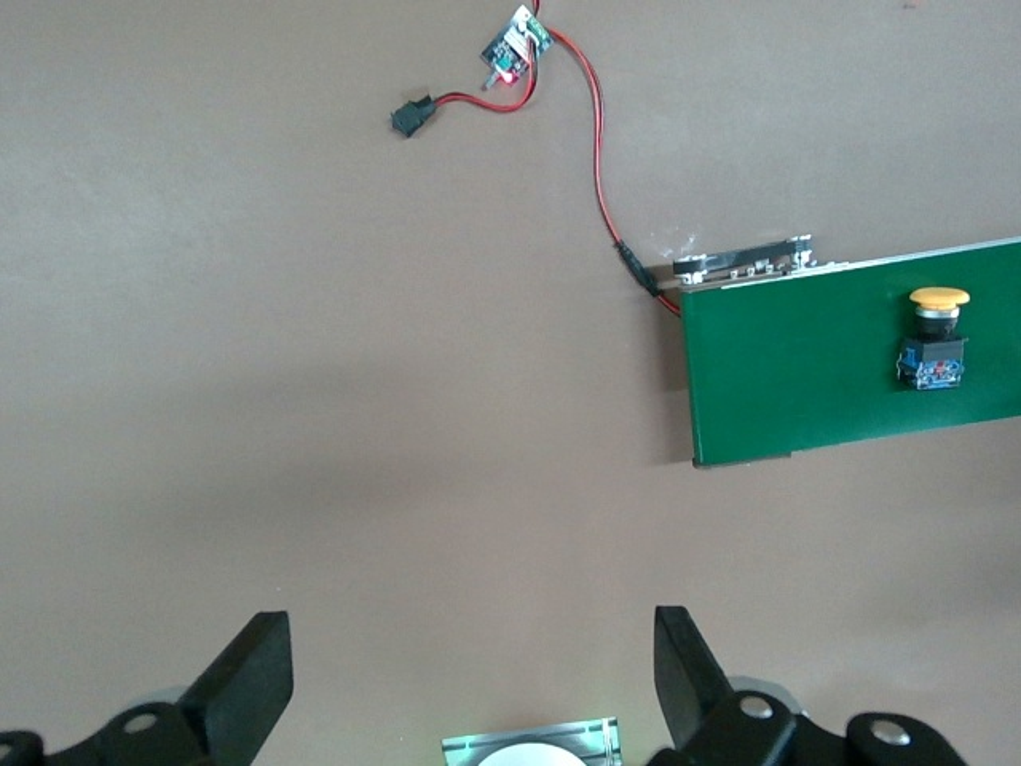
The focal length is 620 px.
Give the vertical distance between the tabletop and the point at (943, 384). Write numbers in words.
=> eighty-three millimetres
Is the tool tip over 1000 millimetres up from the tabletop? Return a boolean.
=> false
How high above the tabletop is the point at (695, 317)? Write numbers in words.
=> sixty-seven millimetres
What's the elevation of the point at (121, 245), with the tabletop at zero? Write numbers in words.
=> zero millimetres
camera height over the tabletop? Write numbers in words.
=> five hundred sixty-two millimetres
